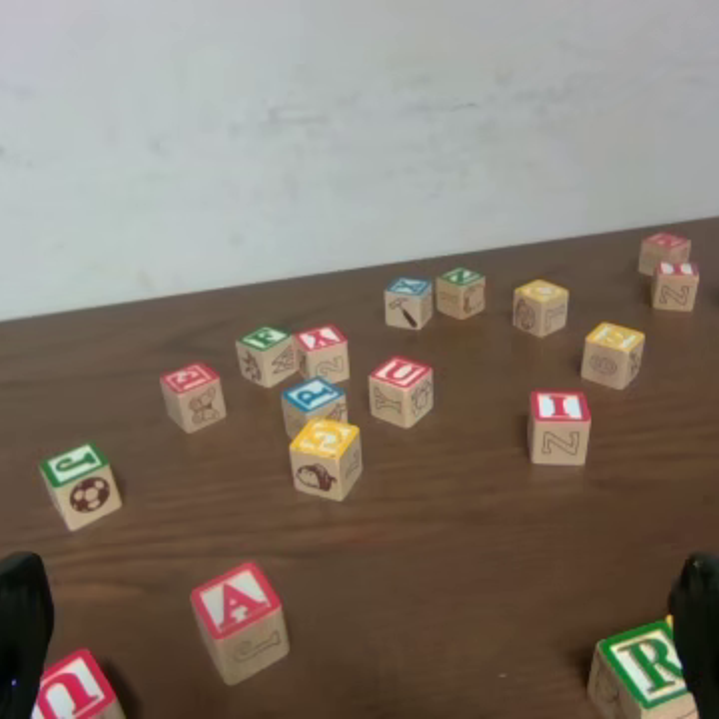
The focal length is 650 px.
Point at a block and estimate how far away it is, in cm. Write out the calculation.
Position in the image: (238, 608)
Edges: (220, 578), (265, 667)
Size in pixels = sqrt((265 - 220)^2 + (667 - 578)^2) = 100 px
True size ≈ 4.1 cm
Distance from the camera = focal length * true size / size in pixels = 650 * 4.1 / 100 = 26.6 cm
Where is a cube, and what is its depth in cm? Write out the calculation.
Position in the image: (78, 478)
Edges: (67, 451), (97, 518)
Size in pixels = sqrt((97 - 67)^2 + (518 - 451)^2) = 73 px
True size ≈ 4.0 cm
Distance from the camera = focal length * true size / size in pixels = 650 * 4.0 / 73 = 35.6 cm
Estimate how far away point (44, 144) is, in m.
0.543
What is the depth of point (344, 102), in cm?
57.1
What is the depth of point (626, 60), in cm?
59.8
